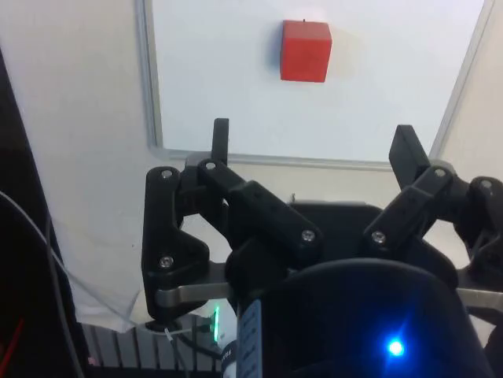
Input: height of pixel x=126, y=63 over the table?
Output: It's 0.000 meters up.
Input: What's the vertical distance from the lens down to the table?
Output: It's 0.545 meters up.
